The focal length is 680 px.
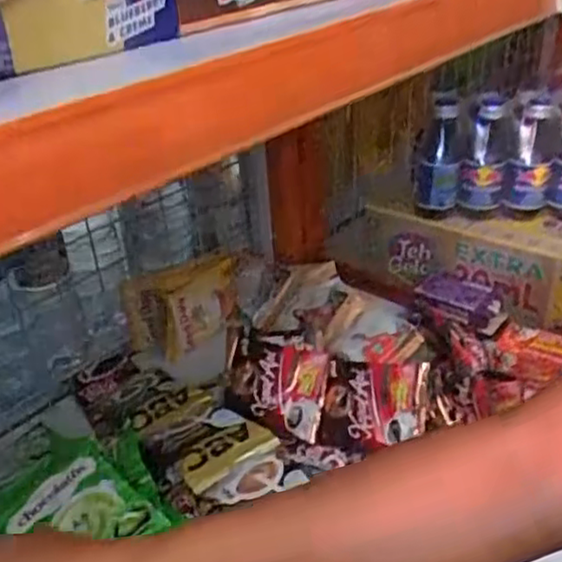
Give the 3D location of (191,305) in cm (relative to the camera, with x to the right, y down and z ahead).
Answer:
(-10.3, 2.9, 78.5)

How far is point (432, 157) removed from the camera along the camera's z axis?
783mm

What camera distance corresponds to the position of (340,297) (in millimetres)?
773

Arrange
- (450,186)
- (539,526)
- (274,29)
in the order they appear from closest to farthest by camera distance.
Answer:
(539,526) < (274,29) < (450,186)

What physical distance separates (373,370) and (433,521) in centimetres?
30.7

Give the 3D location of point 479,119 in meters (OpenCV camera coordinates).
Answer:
(0.230, -0.187, 0.789)

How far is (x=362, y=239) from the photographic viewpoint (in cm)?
88.1

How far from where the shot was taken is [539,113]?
0.773 metres

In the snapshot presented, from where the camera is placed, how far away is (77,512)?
0.516 m

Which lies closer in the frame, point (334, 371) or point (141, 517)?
point (141, 517)

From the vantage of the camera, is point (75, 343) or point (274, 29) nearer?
point (274, 29)

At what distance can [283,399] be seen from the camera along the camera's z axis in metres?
0.645

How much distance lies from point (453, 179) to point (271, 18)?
0.411m

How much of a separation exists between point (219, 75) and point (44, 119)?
0.093 m

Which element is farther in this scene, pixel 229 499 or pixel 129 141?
pixel 229 499

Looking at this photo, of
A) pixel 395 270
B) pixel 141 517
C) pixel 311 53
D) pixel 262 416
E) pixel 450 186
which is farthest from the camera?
pixel 395 270

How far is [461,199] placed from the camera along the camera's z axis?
31.39 inches

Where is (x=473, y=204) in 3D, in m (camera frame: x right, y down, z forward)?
(0.228, -0.091, 0.801)

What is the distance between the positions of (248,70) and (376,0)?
0.223 meters

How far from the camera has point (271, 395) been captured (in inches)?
25.47

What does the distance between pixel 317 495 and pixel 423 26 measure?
318mm

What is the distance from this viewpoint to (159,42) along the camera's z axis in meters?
0.390

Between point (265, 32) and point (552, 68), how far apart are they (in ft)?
3.860
